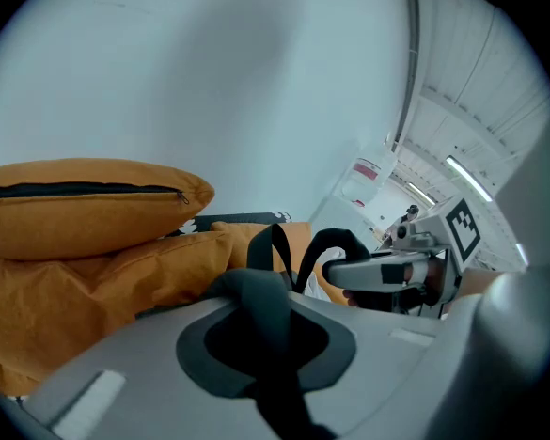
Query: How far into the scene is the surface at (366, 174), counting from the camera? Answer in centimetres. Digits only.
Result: 87.1
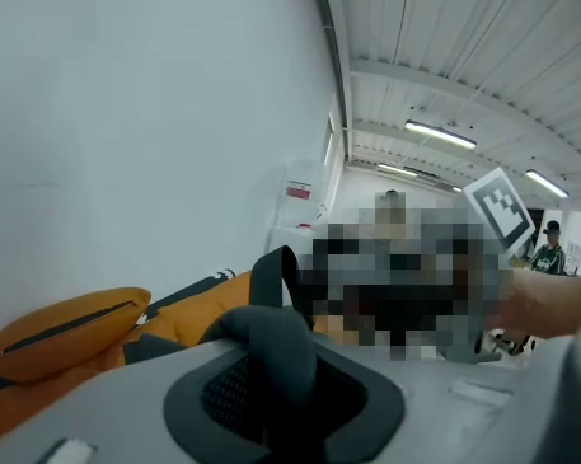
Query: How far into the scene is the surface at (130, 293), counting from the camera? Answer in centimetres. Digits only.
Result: 33.7
